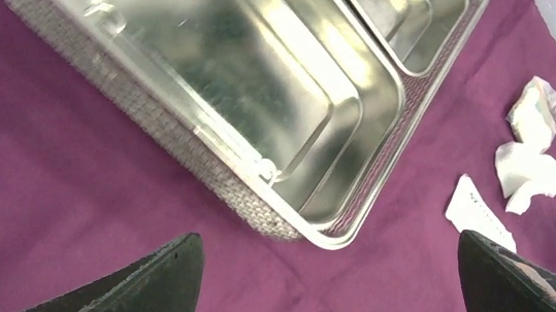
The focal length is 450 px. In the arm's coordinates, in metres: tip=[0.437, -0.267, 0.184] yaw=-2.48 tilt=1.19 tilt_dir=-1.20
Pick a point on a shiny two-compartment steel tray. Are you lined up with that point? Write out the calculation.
Shiny two-compartment steel tray: at (267, 44)
Where the gripper would land if lowered straight down: (174, 260)
Gap right in the picture ≈ 0.057 m
Gap up in the picture ≈ 0.164 m
Picture right, in the arm's axes = (cos(yaw), sin(yaw)) = (cos(-2.48), sin(-2.48)) = (-0.789, -0.614)
Picture up, in the arm's axes = (-sin(yaw), cos(yaw)) = (0.614, -0.789)
Move = gap right * picture right + gap up * picture up = 0.057 * (-0.789, -0.614) + 0.164 * (0.614, -0.789) = (0.056, -0.164) m
New position = tip + move = (0.437, -0.267) + (0.056, -0.164) = (0.493, -0.431) m
Distance to move = sqrt(0.056^2 + (-0.164)^2) = 0.173 m
Lined up (within 0.02 m)? 0.173 >= 0.02, so no
